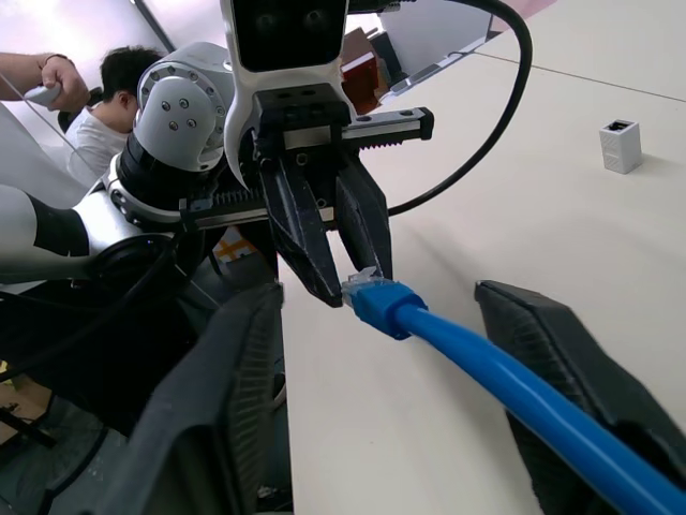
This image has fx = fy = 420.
How much does the white coupler at (621, 145) measure along its longest side (mm)? 39
Compute the depth of the white coupler at (621, 145) in camera coordinates. (in mm) 299
